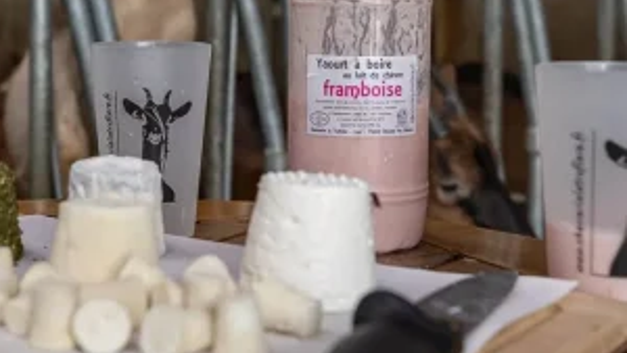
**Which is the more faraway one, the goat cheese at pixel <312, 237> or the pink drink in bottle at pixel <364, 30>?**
The pink drink in bottle is further away.

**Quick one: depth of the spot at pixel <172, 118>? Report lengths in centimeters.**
Looks like 117.1 centimeters.

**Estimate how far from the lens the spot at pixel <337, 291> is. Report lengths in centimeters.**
About 93.1 centimeters.

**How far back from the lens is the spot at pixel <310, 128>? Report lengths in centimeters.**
Roughly 111.1 centimeters.

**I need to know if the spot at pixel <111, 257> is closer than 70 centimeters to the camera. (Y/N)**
N.

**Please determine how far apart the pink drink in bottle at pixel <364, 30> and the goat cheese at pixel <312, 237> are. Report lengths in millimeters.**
I get 217 millimeters.

